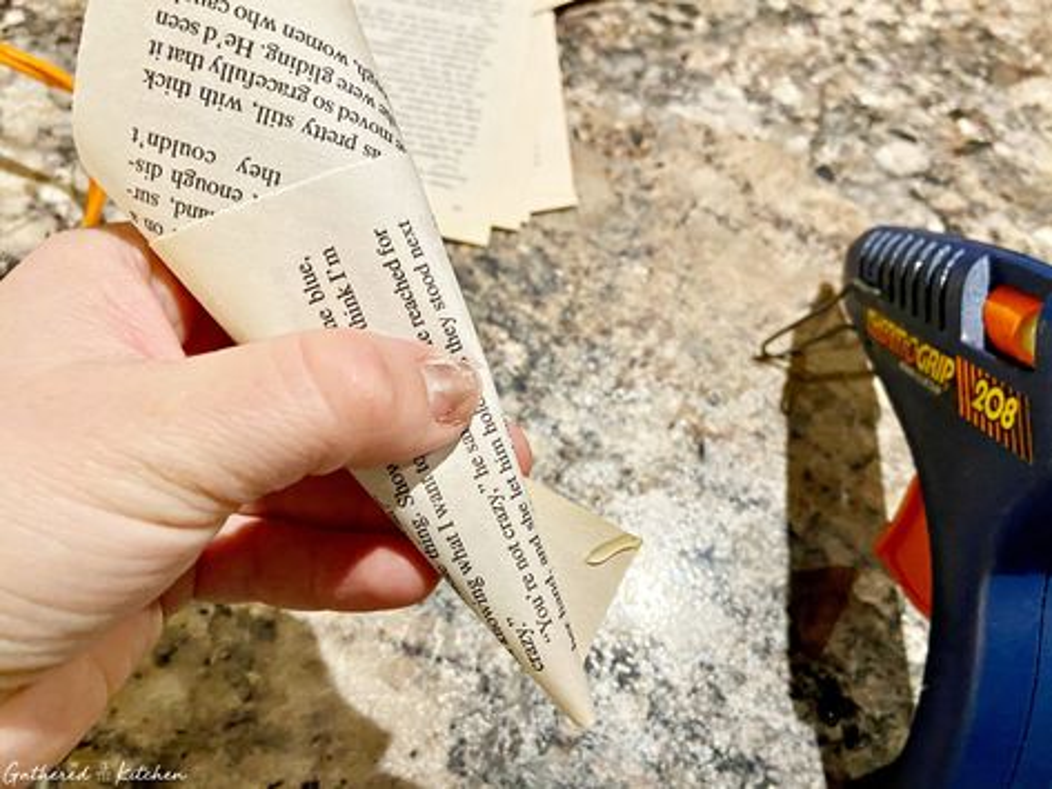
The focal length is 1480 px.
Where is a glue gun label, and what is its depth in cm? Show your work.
Pixel: (968, 383)
Edges: (866, 314), (1033, 441)
Apparent span = sqrt((1033 - 866)^2 + (441 - 314)^2) = 210 px
Physical span: about 4.6 cm
Distance = focal length * physical span / apparent span = 1480 * 4.6 / 210 = 32.4 cm
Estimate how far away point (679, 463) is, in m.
0.38
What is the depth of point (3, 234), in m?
0.40
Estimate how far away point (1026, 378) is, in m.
0.31
